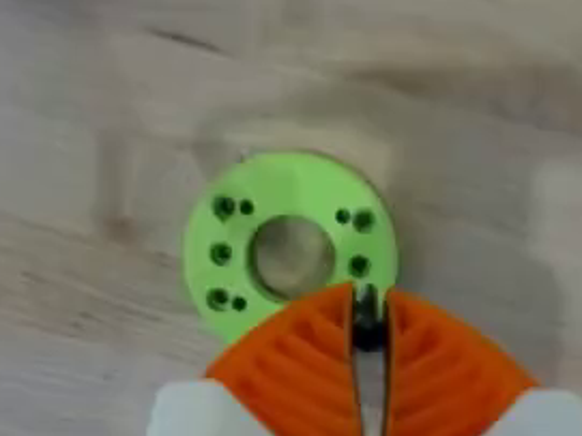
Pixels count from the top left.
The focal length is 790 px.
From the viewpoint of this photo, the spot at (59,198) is 356mm away.
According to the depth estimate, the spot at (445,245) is 351mm from the camera.
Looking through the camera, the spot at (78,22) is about 348mm away.
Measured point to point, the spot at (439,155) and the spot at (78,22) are 165mm apart.
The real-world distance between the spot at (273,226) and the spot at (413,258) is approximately 65mm.
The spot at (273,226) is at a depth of 349mm.
